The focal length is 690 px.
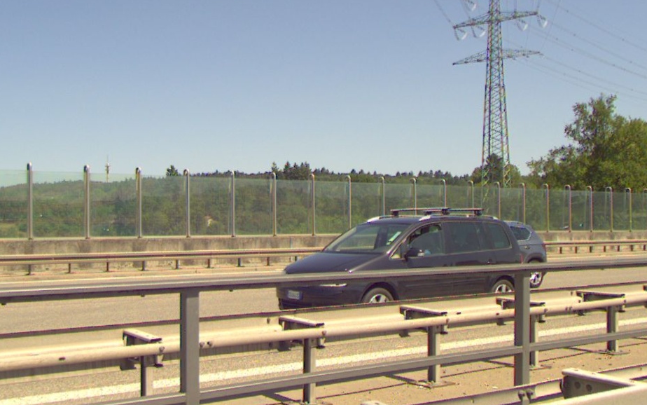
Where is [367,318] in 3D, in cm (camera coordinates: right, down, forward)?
(32, 86, 544)

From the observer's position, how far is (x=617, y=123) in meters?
81.3

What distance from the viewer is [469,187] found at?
3599 centimetres

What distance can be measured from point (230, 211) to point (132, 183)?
166 inches

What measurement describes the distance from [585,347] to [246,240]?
20.7 m

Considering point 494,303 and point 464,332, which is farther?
point 464,332

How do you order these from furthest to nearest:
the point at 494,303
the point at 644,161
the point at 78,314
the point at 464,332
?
the point at 644,161, the point at 78,314, the point at 464,332, the point at 494,303

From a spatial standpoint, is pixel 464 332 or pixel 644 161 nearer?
pixel 464 332

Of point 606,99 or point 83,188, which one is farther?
point 606,99

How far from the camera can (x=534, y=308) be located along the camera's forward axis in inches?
270

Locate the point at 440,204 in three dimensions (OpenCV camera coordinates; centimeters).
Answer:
(554, 12, 3464)

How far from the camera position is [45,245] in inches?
884

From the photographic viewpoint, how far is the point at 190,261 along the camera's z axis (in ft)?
83.8

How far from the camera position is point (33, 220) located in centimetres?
2225

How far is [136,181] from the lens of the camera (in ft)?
80.7

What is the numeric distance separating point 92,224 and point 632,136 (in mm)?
73487

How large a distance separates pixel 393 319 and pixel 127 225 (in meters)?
20.5

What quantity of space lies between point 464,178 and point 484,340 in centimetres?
2807

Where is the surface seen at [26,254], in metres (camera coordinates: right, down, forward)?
(-9.45, 1.59, 20.92)

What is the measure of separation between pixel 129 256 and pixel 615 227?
31029 mm

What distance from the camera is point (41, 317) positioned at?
34.4 ft

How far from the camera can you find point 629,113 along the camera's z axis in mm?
81969

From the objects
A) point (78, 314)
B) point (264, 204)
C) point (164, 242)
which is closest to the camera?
point (78, 314)
